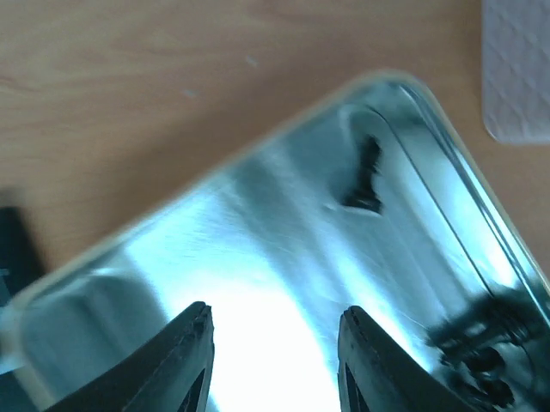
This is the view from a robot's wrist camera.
Taking depth into account, the point at column 363, row 368 and the tray floor at column 284, row 231 are 11 cm apart.
Looking through the camera, the tray floor at column 284, row 231 is about 18 cm away.
The camera sees the point at column 257, row 339 at a depth of 18 cm.
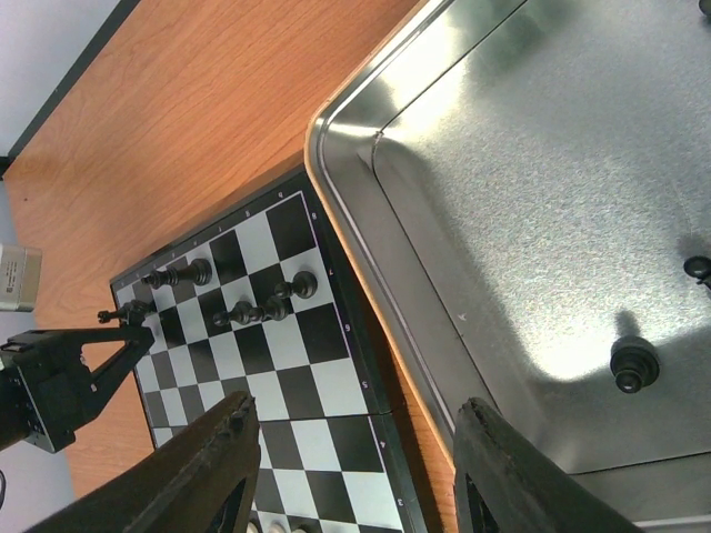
Taking depth into account, the tin tray at column 366, row 167 and the point at column 401, row 356 are 10 cm apart.
Looking through the camera, the point at column 592, row 97 is about 16 cm away.
The camera sees the point at column 252, row 69 at a depth of 27 cm.
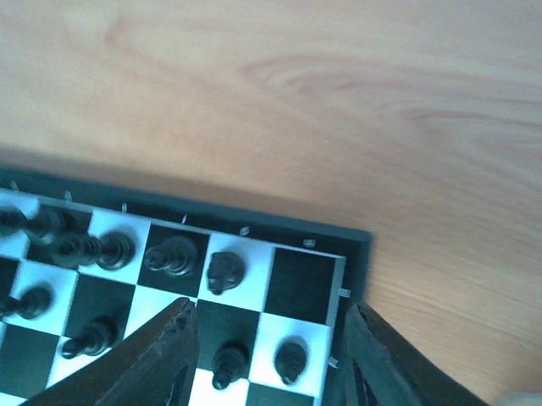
Taking depth into account, the corner square at column 301, row 285 and the black knight at column 223, row 271 are 4 cm apart.
Looking through the camera, the black knight at column 223, row 271 is about 14 cm away.
The camera sees the corner square at column 301, row 285 at a depth of 15 cm.
